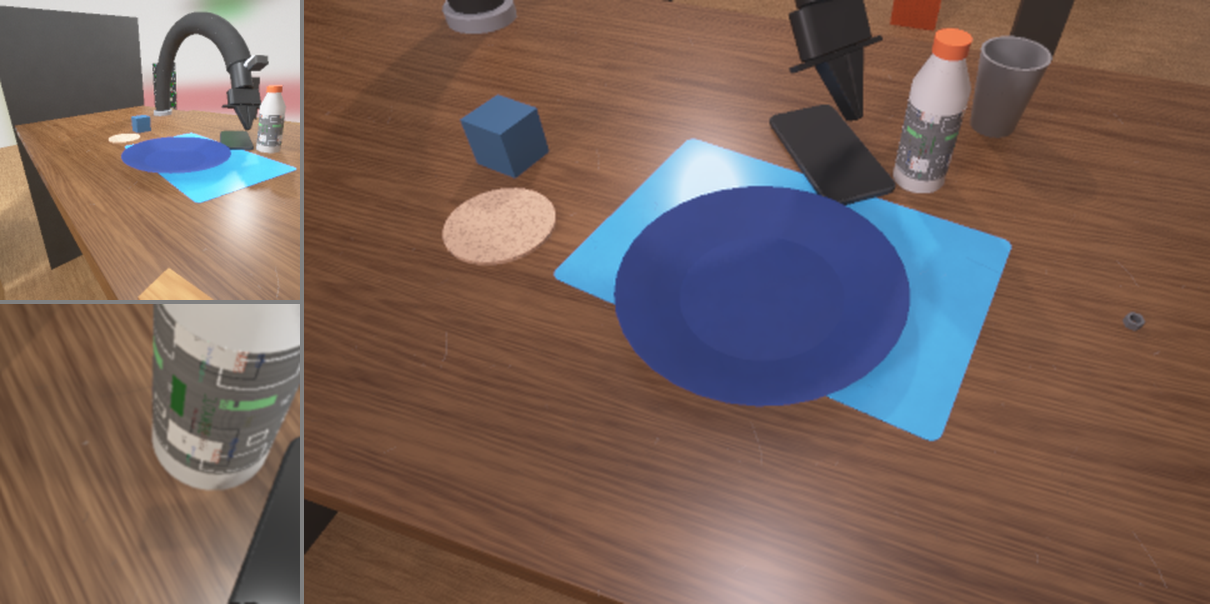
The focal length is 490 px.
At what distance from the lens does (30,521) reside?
0.631ft

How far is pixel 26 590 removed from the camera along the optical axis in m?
0.180

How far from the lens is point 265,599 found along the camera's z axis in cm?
16.8

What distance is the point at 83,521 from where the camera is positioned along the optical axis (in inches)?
7.57

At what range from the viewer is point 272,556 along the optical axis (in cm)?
17.5

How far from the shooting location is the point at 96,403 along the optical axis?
0.218 m

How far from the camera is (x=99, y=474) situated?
0.663ft
